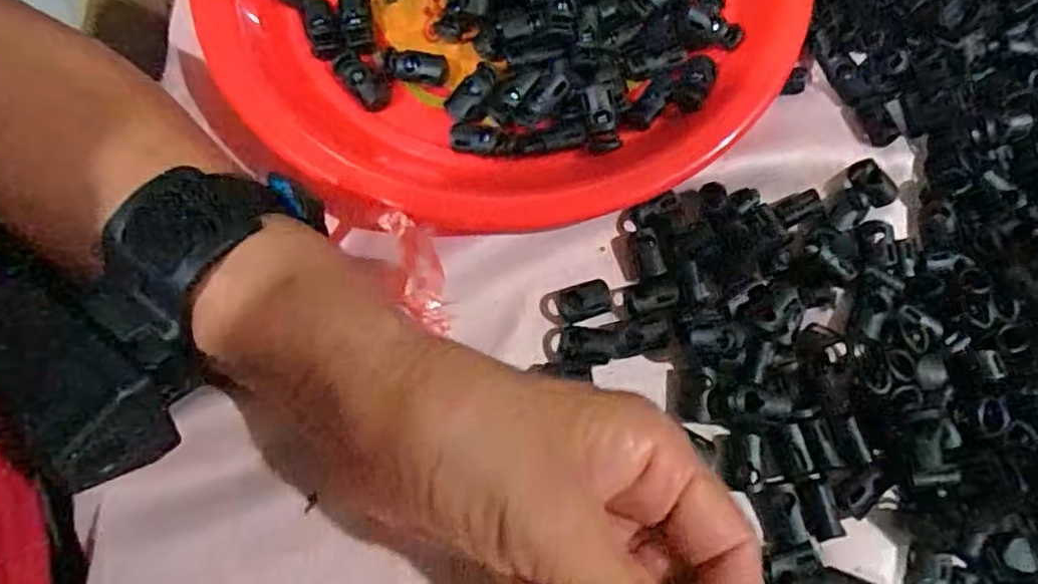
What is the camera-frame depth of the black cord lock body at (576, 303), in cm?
25.7
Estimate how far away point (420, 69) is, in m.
0.28
